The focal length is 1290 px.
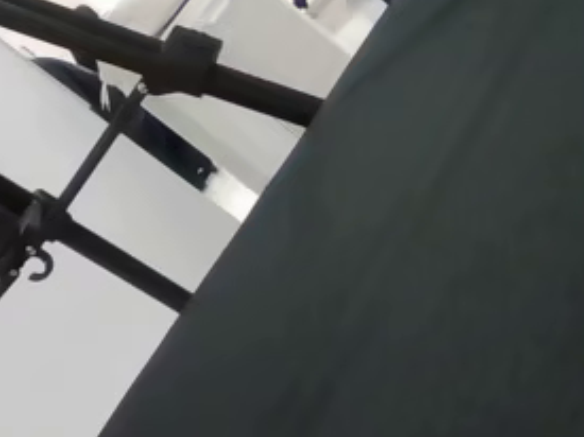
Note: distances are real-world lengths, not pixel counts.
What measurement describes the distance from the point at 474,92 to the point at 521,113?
6.4cm

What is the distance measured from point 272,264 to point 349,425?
0.706 feet

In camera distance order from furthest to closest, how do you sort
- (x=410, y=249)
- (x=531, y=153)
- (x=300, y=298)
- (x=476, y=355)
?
1. (x=300, y=298)
2. (x=410, y=249)
3. (x=531, y=153)
4. (x=476, y=355)

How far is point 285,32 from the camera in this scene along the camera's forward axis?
9.010 feet

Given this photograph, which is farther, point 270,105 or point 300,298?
point 270,105

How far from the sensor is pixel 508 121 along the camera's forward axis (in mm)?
407

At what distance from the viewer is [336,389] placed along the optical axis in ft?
1.243

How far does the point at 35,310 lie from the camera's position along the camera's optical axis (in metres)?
2.251

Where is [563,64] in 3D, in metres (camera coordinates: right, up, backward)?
(0.085, 0.048, -0.399)

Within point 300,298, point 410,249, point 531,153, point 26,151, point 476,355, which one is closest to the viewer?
point 476,355

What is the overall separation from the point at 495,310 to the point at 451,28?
280 millimetres

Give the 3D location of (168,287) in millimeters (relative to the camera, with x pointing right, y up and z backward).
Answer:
(-102, -57, -1098)

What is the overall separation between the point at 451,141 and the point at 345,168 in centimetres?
12.1

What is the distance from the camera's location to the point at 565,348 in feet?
0.883

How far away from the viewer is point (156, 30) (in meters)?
2.725

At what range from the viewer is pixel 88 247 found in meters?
1.020

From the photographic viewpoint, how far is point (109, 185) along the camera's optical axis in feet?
8.017

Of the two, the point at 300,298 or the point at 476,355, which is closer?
the point at 476,355

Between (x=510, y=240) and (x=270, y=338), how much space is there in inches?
6.32

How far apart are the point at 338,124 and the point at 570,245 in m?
0.351

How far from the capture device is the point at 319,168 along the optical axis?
2.018 feet

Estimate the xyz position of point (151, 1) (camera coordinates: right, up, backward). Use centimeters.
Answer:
(-29.1, 45.5, -272.3)
